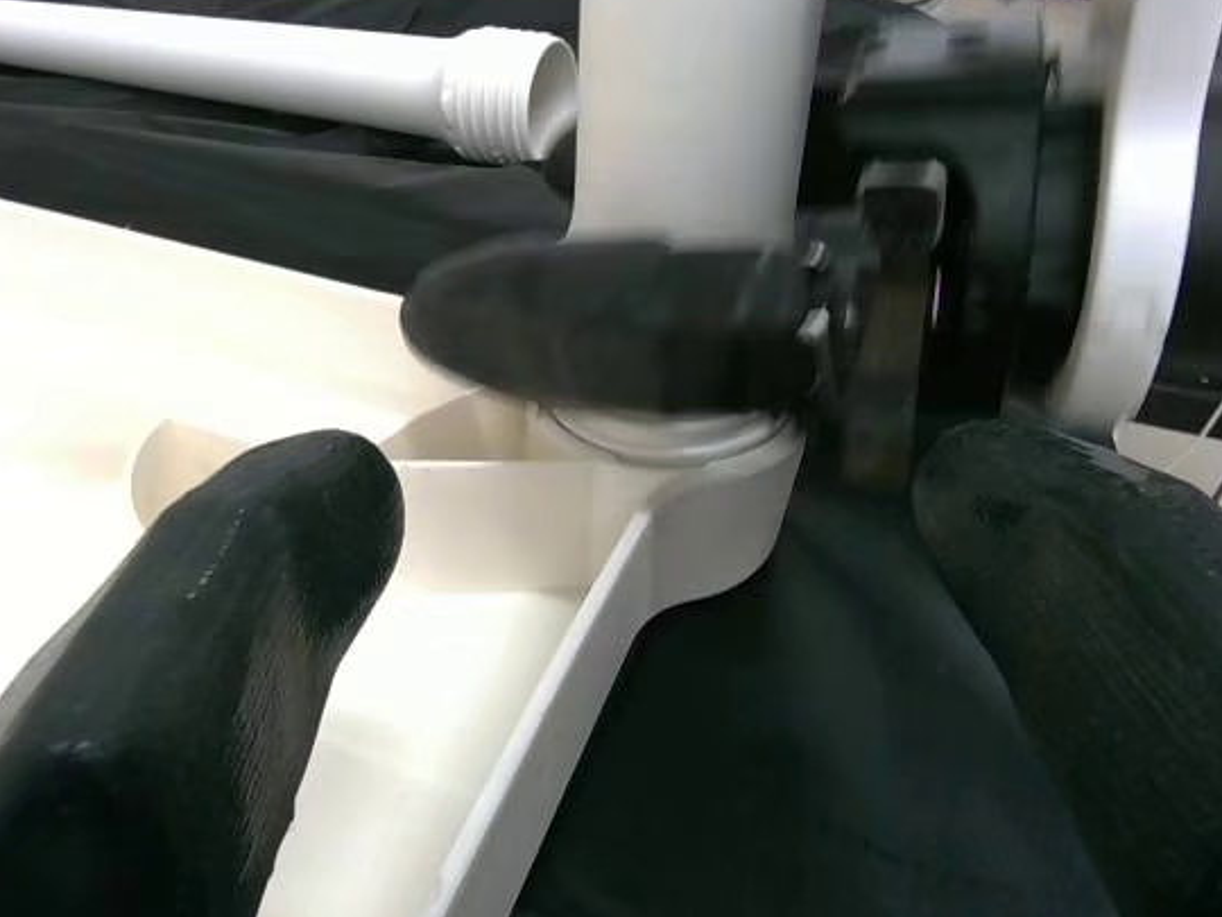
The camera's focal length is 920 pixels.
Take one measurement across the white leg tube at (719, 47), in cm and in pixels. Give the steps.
Real span ~ 3.4 cm
Edges: (581, 41), (814, 52)
Span in the image = sqrt((814 - 581)**2 + (52 - 41)**2) = 233 px
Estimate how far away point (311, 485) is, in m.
0.08
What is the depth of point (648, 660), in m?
0.18
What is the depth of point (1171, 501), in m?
0.07
